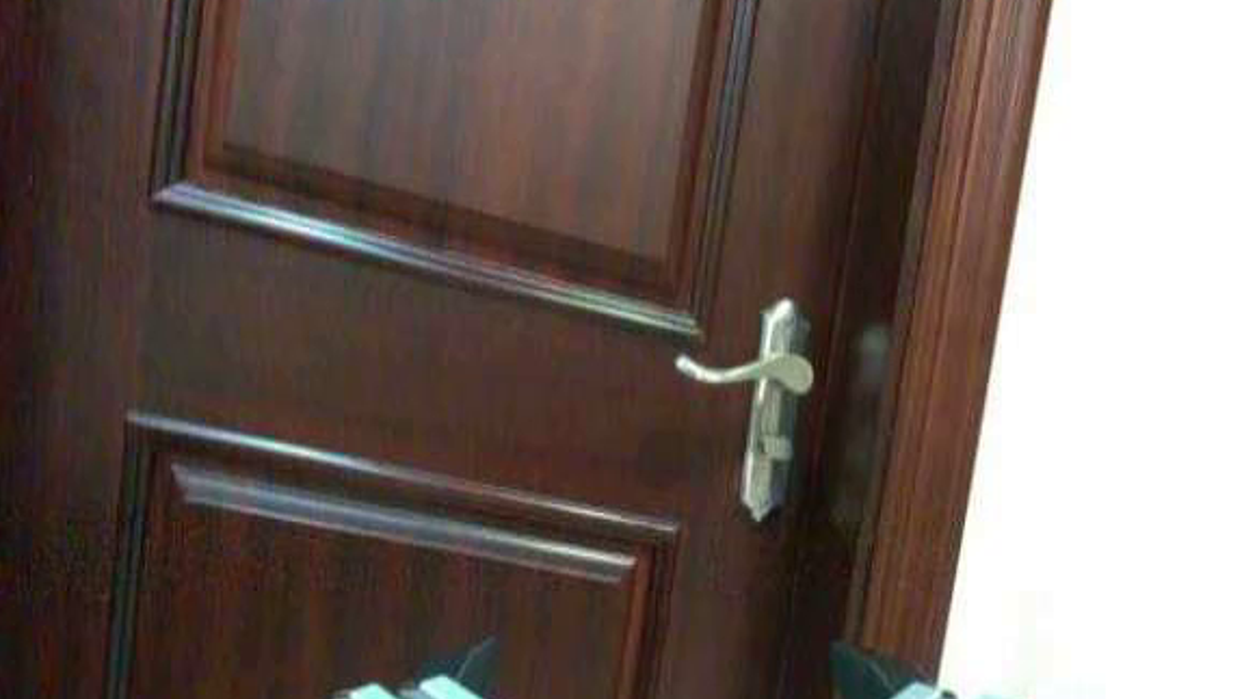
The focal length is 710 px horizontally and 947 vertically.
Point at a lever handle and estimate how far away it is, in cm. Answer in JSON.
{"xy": [786, 368], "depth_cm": 64.7}
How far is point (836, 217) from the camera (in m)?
0.658
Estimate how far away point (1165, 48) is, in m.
0.577
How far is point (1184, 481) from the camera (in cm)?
61.2
